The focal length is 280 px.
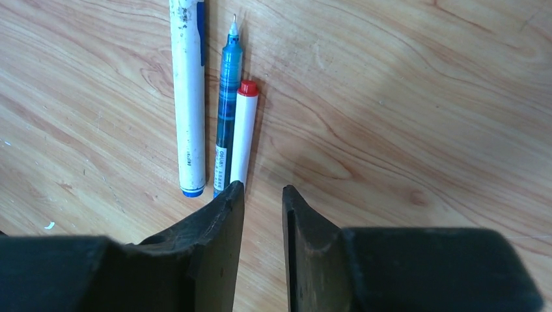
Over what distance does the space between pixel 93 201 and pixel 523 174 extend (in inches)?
11.81

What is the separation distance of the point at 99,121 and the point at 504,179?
0.234m

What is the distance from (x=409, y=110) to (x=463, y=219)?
57mm

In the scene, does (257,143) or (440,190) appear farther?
(257,143)

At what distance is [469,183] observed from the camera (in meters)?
0.116

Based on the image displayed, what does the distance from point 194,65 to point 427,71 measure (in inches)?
3.89

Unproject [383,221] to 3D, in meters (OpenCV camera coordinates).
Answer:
(0.056, 0.034, 0.141)

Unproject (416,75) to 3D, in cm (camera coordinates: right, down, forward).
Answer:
(5.5, -3.0, 10.6)

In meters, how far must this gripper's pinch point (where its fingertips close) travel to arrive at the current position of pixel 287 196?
0.032

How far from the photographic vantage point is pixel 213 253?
80 mm

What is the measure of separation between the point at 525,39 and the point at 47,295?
0.432 ft

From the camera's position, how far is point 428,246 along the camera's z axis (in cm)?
3.3

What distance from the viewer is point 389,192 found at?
0.132 metres

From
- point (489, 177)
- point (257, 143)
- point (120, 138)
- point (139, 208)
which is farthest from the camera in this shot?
point (139, 208)

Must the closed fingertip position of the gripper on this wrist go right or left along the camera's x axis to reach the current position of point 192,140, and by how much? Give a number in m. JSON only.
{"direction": "left", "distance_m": 0.038}

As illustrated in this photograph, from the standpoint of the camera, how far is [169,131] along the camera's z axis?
0.565ft

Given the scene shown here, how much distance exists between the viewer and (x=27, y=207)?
32.2 cm

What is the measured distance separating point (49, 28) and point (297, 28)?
6.43 inches

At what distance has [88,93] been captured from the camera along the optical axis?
0.612ft

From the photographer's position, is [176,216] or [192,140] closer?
[192,140]

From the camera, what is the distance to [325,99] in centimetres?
12.4

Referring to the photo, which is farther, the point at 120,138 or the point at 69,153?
the point at 69,153

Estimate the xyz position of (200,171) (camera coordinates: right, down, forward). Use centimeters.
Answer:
(-4.2, 1.0, 16.3)

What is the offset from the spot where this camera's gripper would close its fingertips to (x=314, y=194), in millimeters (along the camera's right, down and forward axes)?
(28, 3, 1)

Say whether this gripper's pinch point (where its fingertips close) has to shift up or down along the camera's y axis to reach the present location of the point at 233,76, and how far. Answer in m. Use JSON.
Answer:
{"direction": "up", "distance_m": 0.054}

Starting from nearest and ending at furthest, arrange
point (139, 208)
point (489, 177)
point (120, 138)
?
point (489, 177) → point (120, 138) → point (139, 208)

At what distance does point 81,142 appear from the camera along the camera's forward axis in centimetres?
21.7
